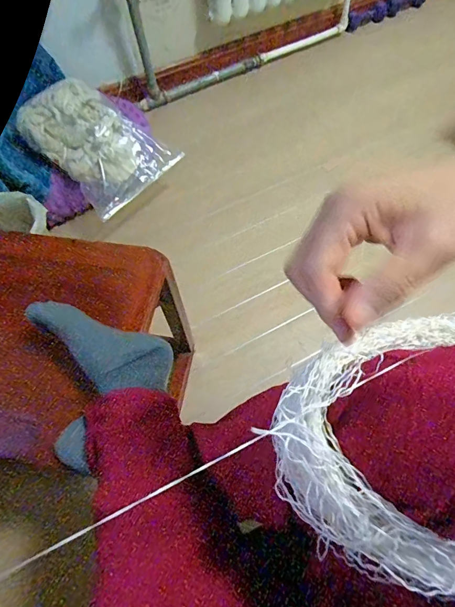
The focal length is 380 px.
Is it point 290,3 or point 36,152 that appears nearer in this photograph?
point 36,152

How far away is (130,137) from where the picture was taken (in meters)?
1.129

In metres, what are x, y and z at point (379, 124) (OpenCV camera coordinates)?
(0.813, -0.959, 2.024)

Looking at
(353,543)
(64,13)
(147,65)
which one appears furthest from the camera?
(147,65)

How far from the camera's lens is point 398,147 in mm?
2116

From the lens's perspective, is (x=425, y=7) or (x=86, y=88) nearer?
(x=86, y=88)

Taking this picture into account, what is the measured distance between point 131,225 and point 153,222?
71 millimetres

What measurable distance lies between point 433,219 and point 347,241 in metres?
0.039

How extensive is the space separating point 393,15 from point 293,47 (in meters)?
0.604

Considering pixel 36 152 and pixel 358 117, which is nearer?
pixel 36 152

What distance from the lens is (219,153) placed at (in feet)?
6.003

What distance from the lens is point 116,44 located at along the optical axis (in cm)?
130.3

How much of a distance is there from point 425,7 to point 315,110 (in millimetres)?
661

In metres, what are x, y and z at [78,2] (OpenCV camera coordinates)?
(-0.468, -0.943, 1.186)

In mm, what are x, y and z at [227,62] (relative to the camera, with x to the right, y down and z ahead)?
(-1, -998, 1563)

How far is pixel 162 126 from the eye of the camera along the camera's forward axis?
1631 millimetres

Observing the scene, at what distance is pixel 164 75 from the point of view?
146.3cm

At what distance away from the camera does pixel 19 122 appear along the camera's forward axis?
1.046m

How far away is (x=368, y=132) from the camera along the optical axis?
2.112 meters

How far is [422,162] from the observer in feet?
6.326

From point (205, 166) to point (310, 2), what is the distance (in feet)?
2.676

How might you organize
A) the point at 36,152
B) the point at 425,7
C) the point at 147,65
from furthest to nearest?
the point at 425,7 > the point at 147,65 > the point at 36,152

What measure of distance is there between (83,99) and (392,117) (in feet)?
5.304
